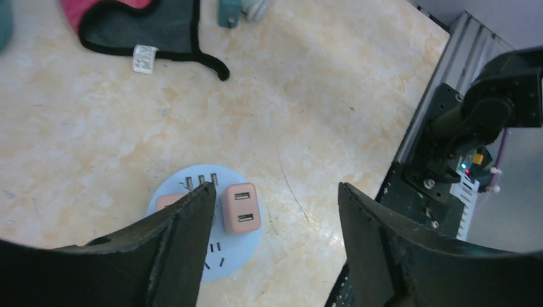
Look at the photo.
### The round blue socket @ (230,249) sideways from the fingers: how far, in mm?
Left: 42 mm

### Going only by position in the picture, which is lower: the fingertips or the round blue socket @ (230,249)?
The round blue socket @ (230,249)

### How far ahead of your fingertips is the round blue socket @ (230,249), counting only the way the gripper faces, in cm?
1.6 cm

